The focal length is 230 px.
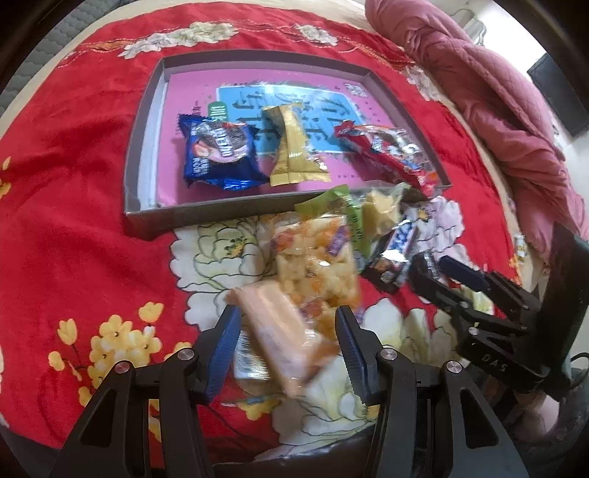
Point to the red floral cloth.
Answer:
(74, 220)

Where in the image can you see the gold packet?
(295,154)

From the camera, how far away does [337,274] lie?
0.427ft

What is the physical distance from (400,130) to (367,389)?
0.248 metres

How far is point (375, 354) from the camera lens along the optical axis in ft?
0.253

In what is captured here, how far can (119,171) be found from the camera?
141mm

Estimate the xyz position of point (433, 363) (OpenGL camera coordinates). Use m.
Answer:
(0.130, -0.101, -0.157)

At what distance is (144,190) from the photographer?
136 millimetres

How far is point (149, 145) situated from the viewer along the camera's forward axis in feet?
0.491

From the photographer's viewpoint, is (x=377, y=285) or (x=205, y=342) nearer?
(x=205, y=342)

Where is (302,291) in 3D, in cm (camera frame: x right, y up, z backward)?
(0.7, -2.3, -12.9)

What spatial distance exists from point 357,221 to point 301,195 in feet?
0.143

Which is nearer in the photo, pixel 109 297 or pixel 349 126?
pixel 109 297

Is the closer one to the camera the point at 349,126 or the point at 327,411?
the point at 327,411

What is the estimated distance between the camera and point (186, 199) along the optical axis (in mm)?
150

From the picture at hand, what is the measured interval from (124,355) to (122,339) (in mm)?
10

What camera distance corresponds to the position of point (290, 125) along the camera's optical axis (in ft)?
0.503

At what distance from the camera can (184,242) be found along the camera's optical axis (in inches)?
5.39

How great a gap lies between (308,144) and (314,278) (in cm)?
9.4
